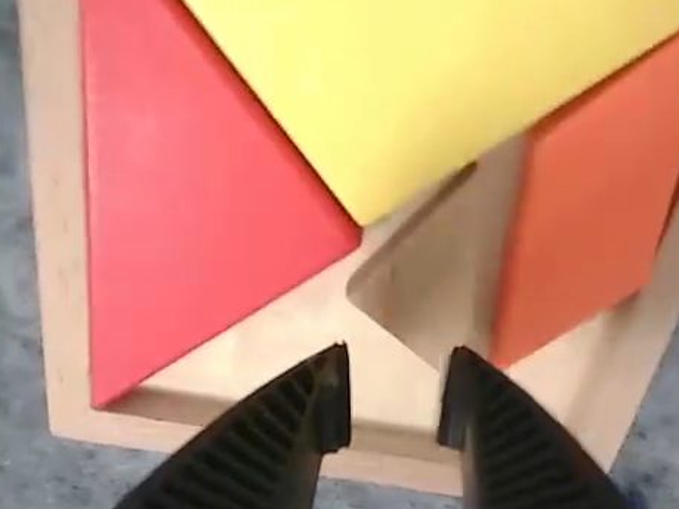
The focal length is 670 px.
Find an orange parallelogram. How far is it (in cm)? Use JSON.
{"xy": [592, 201], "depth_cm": 11.8}
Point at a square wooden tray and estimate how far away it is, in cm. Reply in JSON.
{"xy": [45, 277], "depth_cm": 13.2}
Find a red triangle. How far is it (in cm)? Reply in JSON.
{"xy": [187, 188], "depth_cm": 12.1}
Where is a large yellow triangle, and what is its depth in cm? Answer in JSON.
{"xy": [392, 39], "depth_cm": 10.8}
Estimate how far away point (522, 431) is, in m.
0.101
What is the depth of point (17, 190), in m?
0.131
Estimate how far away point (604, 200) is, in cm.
11.8
